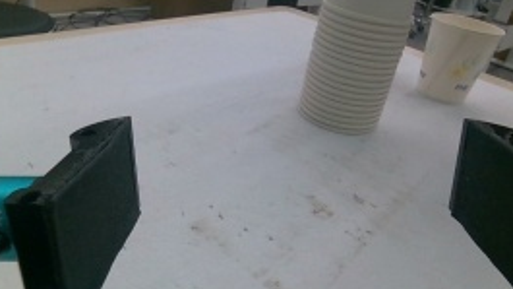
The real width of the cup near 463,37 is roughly 6.2 cm.
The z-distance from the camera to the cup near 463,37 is 41.0 cm.
